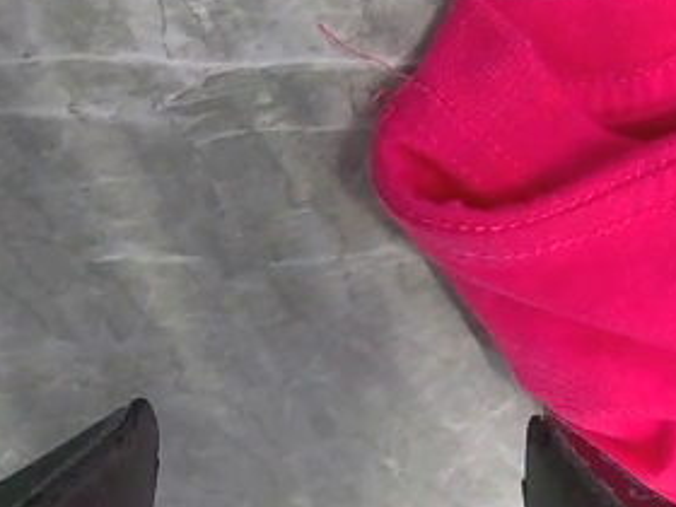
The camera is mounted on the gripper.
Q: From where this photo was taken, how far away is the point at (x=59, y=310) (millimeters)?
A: Around 172 mm.
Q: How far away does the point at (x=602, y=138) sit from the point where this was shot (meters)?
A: Maybe 0.167 m.
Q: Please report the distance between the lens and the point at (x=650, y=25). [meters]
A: About 0.183 m from the camera.
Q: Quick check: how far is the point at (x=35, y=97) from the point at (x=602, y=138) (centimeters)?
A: roughly 9.7 cm
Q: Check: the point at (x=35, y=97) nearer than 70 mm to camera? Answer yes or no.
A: No
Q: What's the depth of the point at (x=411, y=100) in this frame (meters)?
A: Close to 0.161 m.
